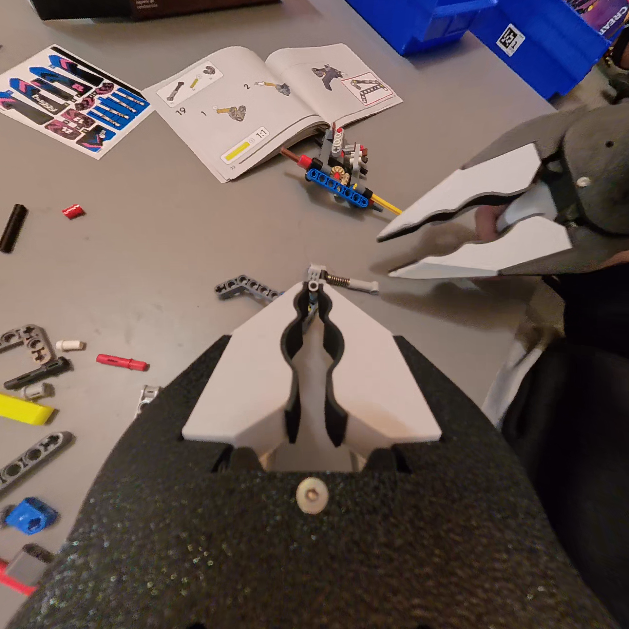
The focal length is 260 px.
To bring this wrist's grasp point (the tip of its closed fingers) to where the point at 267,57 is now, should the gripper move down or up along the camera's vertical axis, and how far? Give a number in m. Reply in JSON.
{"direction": "up", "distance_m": 0.255}

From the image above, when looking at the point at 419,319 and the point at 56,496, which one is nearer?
the point at 56,496

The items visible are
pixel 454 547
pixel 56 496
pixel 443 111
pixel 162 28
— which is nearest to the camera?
pixel 454 547

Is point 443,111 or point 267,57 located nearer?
point 267,57

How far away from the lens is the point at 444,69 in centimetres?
38.7

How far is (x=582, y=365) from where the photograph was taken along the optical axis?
0.262 m

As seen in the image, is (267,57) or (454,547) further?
(267,57)

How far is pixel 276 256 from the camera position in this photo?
20.1 cm

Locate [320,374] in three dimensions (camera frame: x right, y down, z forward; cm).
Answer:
(0.4, 4.1, 18.0)

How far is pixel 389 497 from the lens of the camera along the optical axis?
50mm

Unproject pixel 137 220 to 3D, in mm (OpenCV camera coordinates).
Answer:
(-120, -63, 178)

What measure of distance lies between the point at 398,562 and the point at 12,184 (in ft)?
0.857

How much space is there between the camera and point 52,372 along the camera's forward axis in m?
0.135

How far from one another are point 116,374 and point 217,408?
0.112m

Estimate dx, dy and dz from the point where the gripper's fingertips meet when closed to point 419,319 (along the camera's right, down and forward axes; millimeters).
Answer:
(88, 19, 68)

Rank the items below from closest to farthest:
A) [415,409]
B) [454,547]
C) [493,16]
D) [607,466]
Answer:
[454,547]
[415,409]
[607,466]
[493,16]

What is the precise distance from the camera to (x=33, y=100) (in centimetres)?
18.4

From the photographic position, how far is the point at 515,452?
22.6cm

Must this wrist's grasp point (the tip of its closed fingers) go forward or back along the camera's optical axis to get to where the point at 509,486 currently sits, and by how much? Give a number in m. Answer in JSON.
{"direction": "back", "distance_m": 0.098}

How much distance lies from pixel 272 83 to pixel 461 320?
0.269m

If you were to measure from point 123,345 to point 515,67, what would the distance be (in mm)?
807

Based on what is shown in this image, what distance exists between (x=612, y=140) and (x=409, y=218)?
0.111m

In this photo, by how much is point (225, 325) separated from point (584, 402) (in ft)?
0.987

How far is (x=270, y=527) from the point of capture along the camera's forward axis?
0.046m

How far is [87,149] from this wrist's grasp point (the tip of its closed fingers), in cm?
19.1

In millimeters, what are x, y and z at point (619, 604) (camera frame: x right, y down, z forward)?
(178, 169, 154)

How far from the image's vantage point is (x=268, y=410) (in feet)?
0.229
